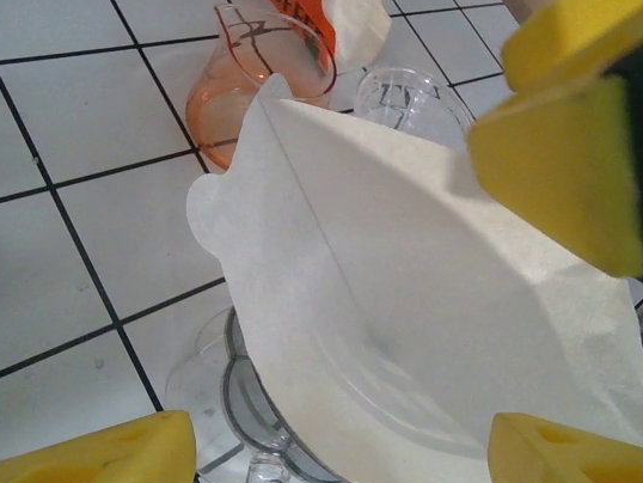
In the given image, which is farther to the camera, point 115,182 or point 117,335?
point 115,182

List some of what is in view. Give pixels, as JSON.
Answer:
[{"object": "white paper coffee filter", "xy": [409, 309]}, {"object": "clear ribbed glass dripper", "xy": [267, 416]}, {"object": "orange glass pitcher", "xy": [247, 86]}]

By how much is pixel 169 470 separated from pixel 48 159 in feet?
0.960

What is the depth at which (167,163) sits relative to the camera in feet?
1.132

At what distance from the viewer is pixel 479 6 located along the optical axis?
0.605 metres

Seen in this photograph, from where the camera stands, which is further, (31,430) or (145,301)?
(145,301)

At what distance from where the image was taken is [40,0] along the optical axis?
1.188 ft

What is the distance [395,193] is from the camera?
109mm

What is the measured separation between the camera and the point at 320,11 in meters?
0.407

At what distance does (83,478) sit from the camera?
0.070 metres

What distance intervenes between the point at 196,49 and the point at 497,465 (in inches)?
15.58

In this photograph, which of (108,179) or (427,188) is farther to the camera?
(108,179)

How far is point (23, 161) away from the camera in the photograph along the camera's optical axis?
30.6 centimetres

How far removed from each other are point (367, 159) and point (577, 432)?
6.8 centimetres

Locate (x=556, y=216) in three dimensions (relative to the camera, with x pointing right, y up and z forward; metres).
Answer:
(0.040, 0.004, 0.080)

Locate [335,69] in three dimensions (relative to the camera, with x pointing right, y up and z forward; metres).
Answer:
(0.013, 0.152, 0.425)

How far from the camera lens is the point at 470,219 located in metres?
0.107

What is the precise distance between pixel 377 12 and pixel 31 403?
394 mm
